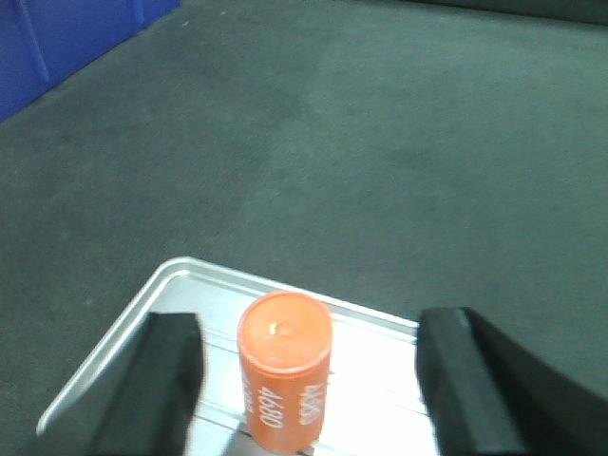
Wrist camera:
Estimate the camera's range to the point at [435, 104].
0.529 meters
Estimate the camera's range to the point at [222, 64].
0.586 meters
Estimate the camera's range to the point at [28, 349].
0.289 meters
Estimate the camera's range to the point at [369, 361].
0.291 meters
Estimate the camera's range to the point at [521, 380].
0.081 meters
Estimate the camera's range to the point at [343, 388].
0.278 meters
